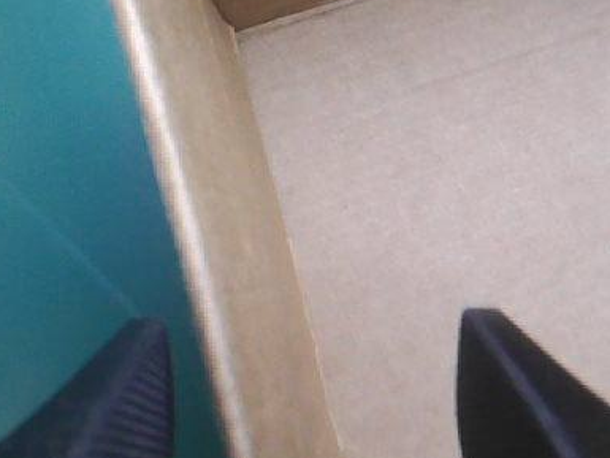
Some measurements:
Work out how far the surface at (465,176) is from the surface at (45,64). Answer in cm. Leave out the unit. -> 11.7
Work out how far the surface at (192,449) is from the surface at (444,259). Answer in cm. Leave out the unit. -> 7.9
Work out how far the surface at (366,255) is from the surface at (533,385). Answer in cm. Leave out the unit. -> 10.4
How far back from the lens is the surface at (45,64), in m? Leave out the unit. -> 0.212
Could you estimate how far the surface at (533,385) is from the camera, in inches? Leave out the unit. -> 3.7
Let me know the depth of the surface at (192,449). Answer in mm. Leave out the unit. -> 204
